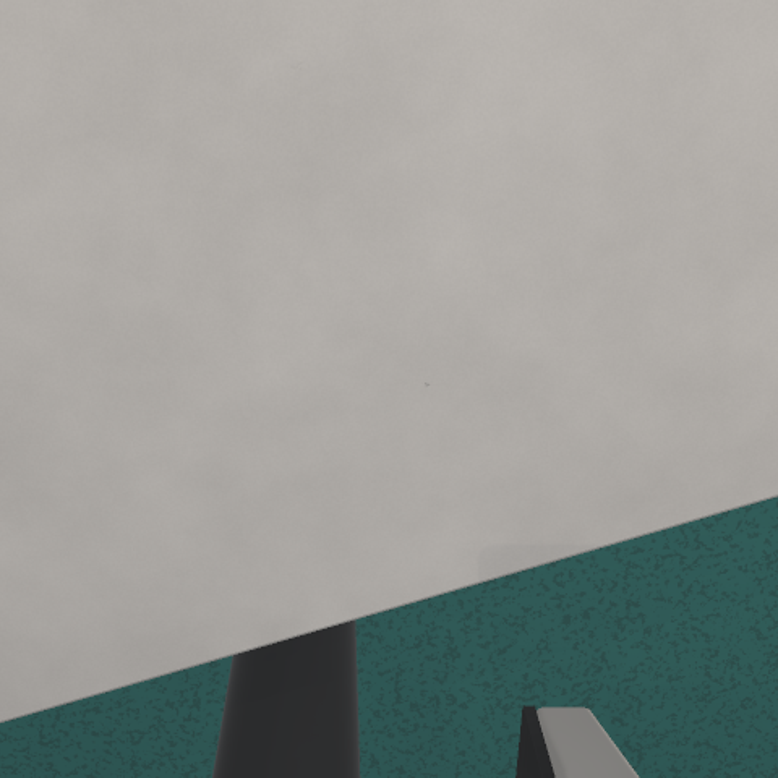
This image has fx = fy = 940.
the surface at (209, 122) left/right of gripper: Left
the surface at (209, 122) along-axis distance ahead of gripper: 17 centimetres
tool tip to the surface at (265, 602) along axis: 17 centimetres
